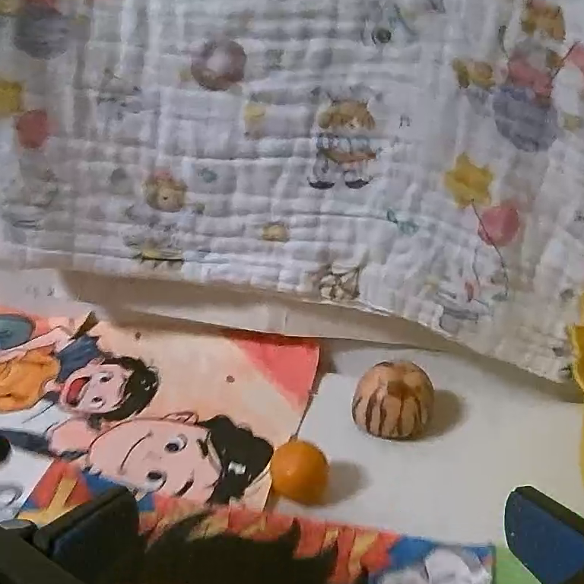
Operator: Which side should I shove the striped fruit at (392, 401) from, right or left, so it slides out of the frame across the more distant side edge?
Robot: right
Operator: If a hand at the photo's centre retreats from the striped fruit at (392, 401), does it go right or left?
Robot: left
